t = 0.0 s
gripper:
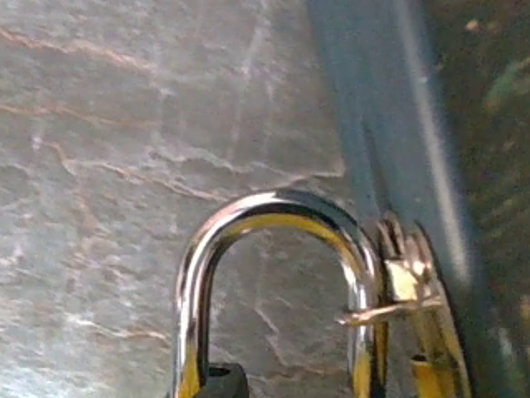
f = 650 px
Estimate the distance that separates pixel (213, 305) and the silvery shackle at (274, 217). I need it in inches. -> 1.9 inches
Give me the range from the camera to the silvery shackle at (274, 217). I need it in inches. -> 3.3 inches
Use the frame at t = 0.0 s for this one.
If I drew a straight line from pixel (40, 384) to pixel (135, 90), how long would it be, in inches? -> 2.4 inches
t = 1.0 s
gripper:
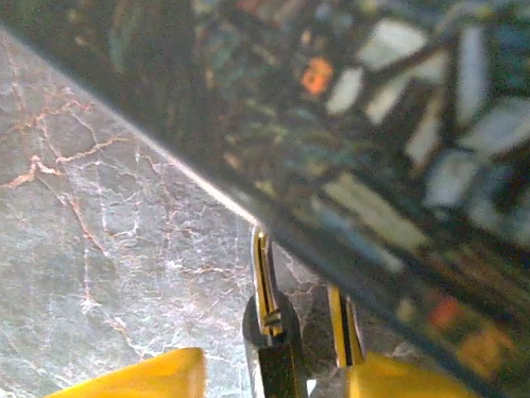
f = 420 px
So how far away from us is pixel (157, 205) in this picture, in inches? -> 5.1 inches
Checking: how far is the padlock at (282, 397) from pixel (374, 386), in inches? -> 0.8 inches
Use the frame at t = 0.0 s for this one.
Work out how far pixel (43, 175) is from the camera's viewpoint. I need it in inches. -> 4.9 inches
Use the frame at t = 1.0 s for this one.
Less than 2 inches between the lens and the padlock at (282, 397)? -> No
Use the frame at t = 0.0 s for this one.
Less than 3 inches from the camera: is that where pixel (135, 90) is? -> No
